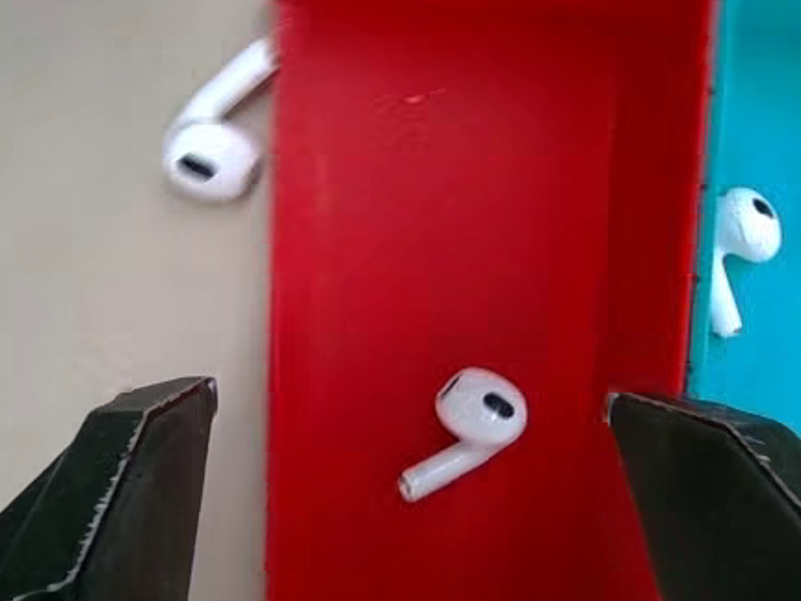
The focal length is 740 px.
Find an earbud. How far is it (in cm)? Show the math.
Position in the image: (478, 404)
Opposite edges: (400, 491), (509, 382)
Size in the image = sqrt((509 - 400)^2 + (491 - 382)^2) = 154 px
Real size: about 3.2 cm
Depth = focal length * real size / size in the image = 740 * 3.2 / 154 = 15.4 cm
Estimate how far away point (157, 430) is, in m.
0.076
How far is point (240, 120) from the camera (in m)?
0.149
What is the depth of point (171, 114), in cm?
15.3
